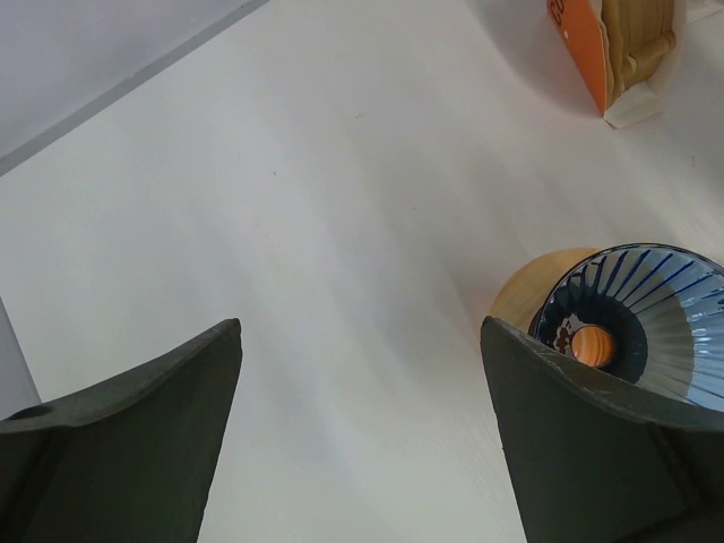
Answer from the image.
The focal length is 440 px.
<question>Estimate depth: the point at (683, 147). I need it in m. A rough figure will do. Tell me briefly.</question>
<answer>In this image, the depth of the point at (683, 147) is roughly 0.40 metres.</answer>
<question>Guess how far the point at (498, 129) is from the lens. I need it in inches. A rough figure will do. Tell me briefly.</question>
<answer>The estimated depth of the point at (498, 129) from the camera is 17 inches.</answer>
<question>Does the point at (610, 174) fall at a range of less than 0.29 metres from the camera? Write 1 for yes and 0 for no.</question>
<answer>0</answer>
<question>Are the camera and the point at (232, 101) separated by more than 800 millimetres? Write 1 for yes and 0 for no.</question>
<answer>0</answer>
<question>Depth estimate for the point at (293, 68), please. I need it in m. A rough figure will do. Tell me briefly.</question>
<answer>The point at (293, 68) appears at a camera distance of 0.48 metres.</answer>
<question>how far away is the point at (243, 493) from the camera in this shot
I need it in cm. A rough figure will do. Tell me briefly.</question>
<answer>The camera sees the point at (243, 493) at a depth of 43 centimetres.</answer>
